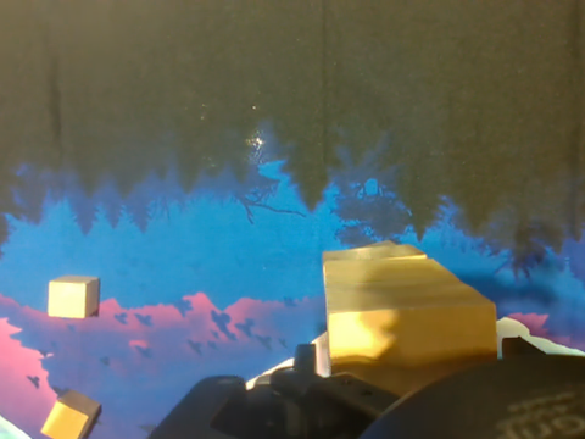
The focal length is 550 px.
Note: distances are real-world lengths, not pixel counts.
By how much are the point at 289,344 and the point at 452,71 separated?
27.6cm

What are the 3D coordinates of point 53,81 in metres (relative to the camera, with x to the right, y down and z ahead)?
(-0.202, -0.117, 0.477)

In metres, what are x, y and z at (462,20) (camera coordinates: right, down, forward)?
(0.146, -0.171, 0.469)

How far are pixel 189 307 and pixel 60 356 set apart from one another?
0.392 feet

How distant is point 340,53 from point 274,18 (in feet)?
0.206

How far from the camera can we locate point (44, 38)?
475 millimetres

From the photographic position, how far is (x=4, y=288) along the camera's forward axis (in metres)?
0.488

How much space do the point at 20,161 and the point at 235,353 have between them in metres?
0.246

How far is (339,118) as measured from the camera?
1.558ft

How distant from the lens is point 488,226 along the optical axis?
477 mm

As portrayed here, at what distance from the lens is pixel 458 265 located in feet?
1.570

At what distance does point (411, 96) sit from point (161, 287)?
10.72 inches

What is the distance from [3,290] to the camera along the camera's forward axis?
19.20 inches

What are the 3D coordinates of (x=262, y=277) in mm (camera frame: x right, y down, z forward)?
(-26, 51, 483)

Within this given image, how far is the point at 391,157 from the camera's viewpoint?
0.475 metres

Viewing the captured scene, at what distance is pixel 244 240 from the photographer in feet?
1.582

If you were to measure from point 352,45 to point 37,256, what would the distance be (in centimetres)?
32.6

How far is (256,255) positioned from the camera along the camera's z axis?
0.482 m
